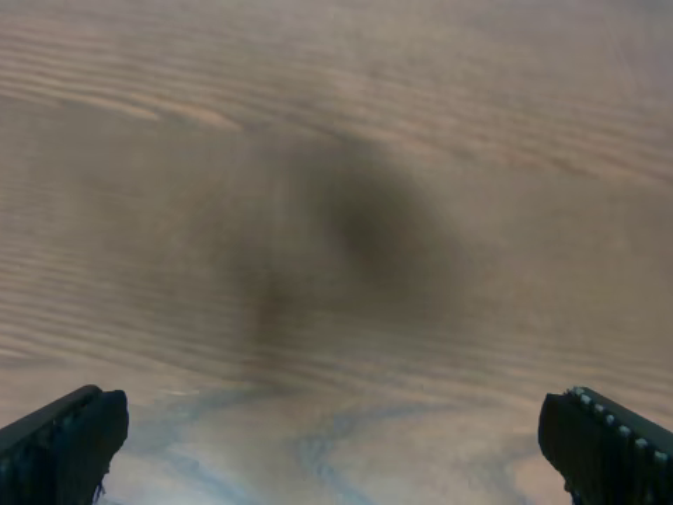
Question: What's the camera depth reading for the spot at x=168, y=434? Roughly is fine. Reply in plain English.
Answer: From the lens, the spot at x=168, y=434 is about 0.26 metres away.

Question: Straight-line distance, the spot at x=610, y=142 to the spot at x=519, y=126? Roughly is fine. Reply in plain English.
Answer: The vector from the spot at x=610, y=142 to the spot at x=519, y=126 has a length of 0.08 metres.

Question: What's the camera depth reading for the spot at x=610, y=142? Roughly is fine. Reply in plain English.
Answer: The spot at x=610, y=142 sits 0.37 metres from the camera.

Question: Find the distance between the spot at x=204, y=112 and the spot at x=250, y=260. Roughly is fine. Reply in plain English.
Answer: The spot at x=250, y=260 lies at a distance from the spot at x=204, y=112 of about 0.12 metres.

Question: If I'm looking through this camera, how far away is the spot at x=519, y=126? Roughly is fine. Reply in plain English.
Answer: From where the picture was taken, the spot at x=519, y=126 is about 0.36 metres away.

